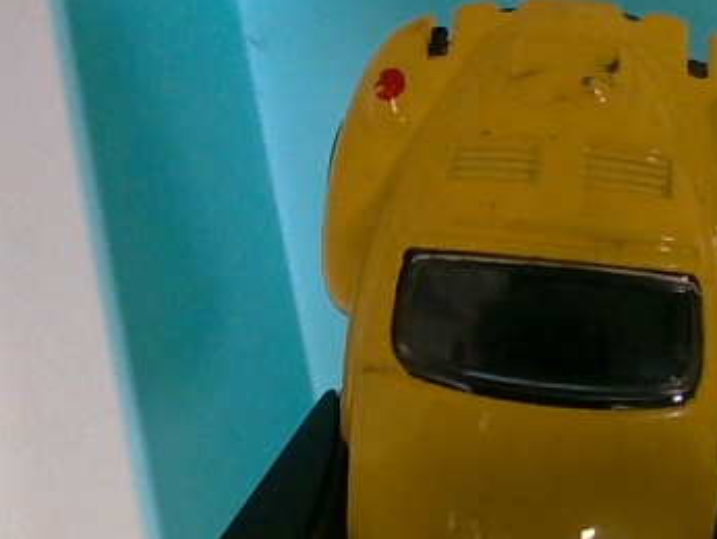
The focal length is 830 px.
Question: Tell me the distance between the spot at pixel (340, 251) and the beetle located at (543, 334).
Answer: 22 mm or so.

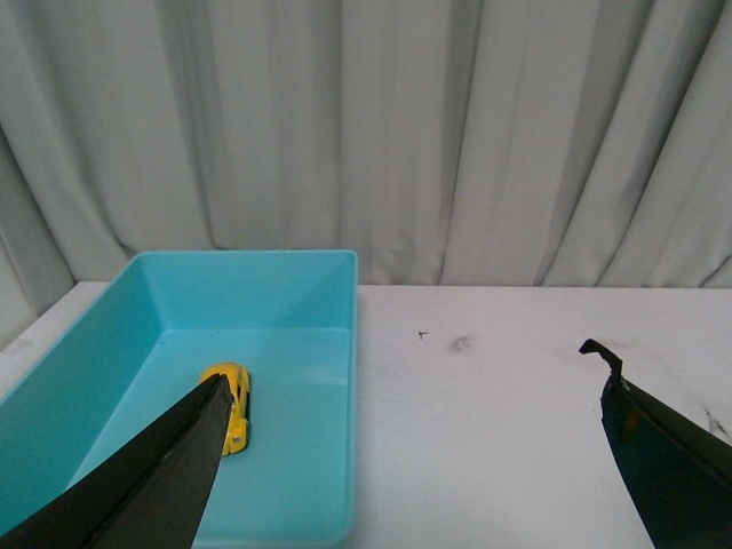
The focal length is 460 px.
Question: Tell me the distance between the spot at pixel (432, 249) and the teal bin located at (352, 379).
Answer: 239 mm or so.

